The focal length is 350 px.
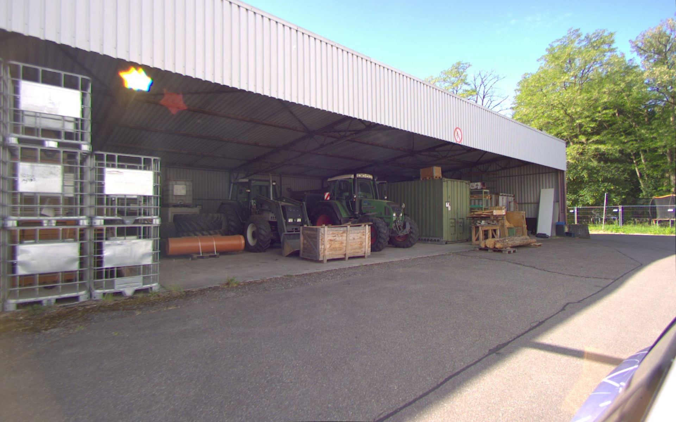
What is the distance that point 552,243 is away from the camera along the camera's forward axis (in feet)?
50.8

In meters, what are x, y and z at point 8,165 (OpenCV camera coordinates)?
(-4.87, -0.61, 5.25)

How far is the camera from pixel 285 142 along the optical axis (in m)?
17.6

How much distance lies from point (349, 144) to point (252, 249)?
8887mm

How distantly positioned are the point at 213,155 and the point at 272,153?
3125mm

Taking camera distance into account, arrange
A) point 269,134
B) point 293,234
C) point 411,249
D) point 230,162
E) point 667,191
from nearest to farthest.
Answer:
point 293,234 < point 411,249 < point 269,134 < point 230,162 < point 667,191

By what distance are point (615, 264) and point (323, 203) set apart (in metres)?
9.91

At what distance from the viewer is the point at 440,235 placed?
51.4 feet

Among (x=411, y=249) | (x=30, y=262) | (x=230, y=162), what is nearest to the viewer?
(x=30, y=262)

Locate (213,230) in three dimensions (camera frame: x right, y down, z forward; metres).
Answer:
(-4.18, 0.79, 12.18)

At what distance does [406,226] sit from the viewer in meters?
13.4

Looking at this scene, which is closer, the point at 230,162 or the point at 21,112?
the point at 21,112

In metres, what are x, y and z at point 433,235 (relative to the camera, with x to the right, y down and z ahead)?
(4.59, 1.25, 15.97)

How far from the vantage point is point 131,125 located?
44.4 ft

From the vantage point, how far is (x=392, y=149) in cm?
2042

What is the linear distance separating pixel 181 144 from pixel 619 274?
664 inches

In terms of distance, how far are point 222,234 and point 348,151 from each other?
9.99 metres

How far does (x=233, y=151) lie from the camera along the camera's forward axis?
18.4 m

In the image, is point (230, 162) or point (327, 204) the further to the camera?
point (230, 162)

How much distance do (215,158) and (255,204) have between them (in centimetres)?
793

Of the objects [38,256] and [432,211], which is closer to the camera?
[38,256]

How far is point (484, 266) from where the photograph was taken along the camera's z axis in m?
9.32

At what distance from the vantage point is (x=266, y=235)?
12.0 m
